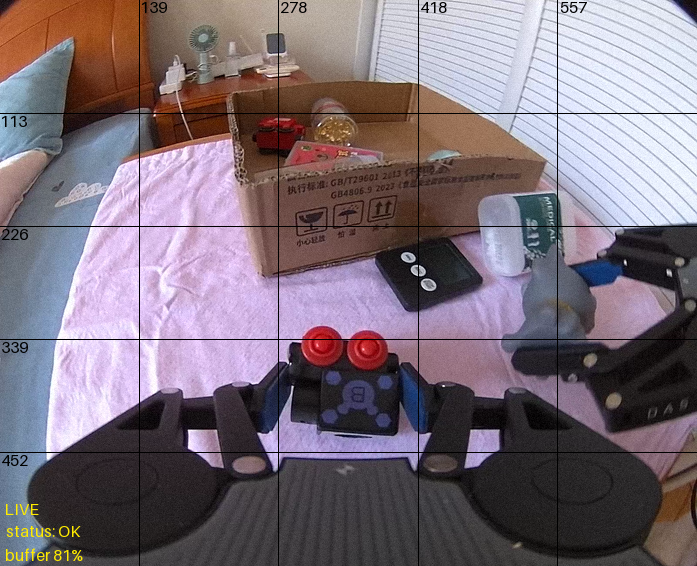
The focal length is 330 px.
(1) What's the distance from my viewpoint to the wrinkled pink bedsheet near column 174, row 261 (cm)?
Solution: ~22.8cm
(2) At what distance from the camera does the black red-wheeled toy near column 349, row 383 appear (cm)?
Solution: ~13.5cm
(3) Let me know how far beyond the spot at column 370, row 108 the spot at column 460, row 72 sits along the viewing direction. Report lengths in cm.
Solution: ~31.1cm
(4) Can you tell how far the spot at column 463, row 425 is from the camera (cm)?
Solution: ~7.3cm
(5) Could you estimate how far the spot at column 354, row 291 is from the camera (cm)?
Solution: ~22.2cm
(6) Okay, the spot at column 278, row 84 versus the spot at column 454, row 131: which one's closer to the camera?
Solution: the spot at column 454, row 131
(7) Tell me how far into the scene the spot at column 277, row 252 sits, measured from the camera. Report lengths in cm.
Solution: ~20.7cm
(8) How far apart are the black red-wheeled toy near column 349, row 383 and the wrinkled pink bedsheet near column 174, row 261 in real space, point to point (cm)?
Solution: ~17.5cm
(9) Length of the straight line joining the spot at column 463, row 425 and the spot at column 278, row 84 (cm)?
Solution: ~97.2cm
